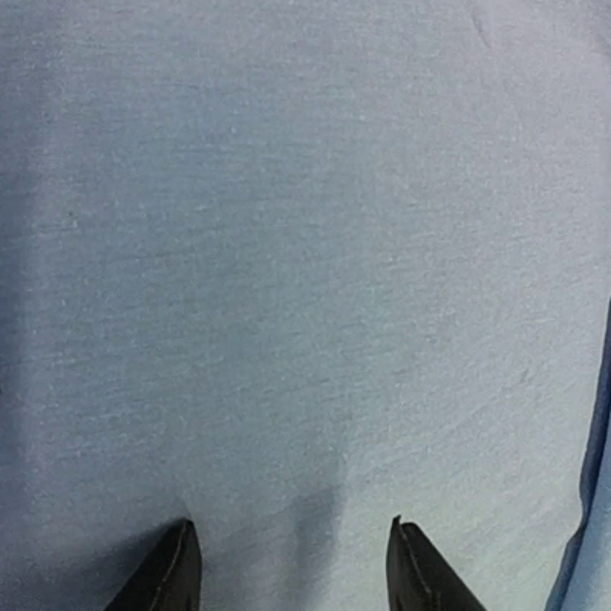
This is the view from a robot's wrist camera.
Counting only the direction the gripper points, the blue fabric at (284, 225) is ahead of the jaw tips by 3.3 centimeters.
To point right at the blue fabric at (284, 225), the image-frame shift for the gripper is up.
Compared with the fingertips, the blue fabric at (284, 225) sits off to the side by 0.2 centimeters to the left.
